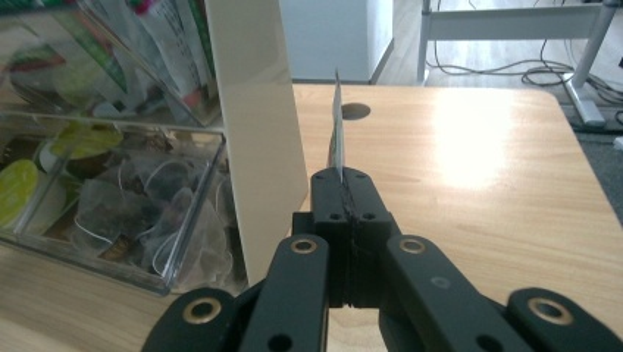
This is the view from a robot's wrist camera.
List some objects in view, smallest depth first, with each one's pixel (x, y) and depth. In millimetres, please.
1. white panel: [256, 94]; 206 mm
2. clear plastic drawer organizer: [112, 165]; 249 mm
3. green lid: [84, 141]; 259 mm
4. black cable: [604, 91]; 1565 mm

